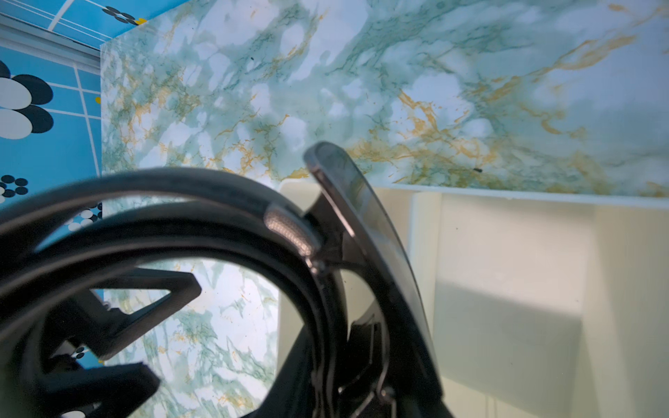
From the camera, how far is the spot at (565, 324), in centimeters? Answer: About 12.4cm.
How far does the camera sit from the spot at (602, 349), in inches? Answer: About 4.6in.
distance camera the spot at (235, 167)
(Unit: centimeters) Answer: About 25.4cm.
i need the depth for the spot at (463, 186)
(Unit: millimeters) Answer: About 147mm.
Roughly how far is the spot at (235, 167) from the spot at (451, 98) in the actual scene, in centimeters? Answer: About 21.6cm.
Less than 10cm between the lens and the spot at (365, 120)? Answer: No.
